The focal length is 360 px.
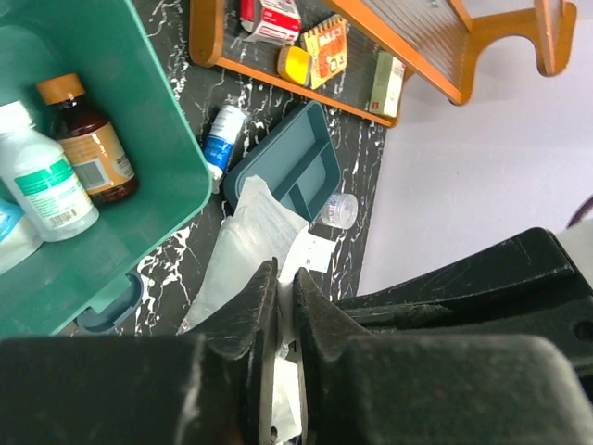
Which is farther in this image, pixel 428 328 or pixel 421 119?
pixel 421 119

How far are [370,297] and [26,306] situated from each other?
219 millimetres

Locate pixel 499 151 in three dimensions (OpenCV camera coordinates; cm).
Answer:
(41.6, -14.5, 71.3)

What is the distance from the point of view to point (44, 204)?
0.259 metres

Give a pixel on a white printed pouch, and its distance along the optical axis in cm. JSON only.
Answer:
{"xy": [246, 241], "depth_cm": 16.4}

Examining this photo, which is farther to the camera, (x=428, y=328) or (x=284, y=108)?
(x=284, y=108)

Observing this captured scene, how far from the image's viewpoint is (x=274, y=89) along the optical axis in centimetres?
49.6

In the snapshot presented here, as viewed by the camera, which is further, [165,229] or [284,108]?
[284,108]

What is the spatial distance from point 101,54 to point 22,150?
8.5 cm

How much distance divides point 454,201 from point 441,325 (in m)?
0.658

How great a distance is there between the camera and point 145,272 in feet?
1.253

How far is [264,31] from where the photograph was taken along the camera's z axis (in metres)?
0.421

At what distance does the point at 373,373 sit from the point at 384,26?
42.4 centimetres

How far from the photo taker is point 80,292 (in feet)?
0.737

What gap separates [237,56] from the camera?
0.434 m

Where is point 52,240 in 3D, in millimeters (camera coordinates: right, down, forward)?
(-181, 12, 274)

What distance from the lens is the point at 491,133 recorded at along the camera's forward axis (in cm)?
72.4

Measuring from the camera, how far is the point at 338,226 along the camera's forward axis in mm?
605
